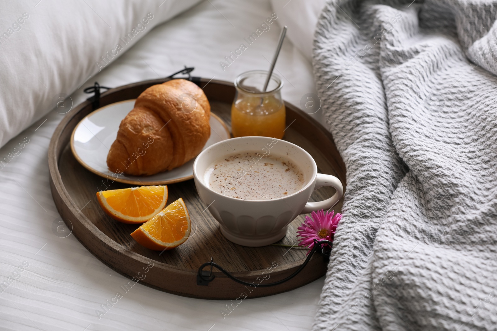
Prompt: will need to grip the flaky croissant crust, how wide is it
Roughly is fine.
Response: 0.09 metres

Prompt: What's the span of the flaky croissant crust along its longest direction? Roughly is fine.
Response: 0.14 metres

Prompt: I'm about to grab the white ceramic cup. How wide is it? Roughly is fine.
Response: 0.14 metres

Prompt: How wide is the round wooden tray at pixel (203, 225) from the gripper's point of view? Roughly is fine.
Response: 0.29 metres

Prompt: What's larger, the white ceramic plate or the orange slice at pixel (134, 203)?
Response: The white ceramic plate

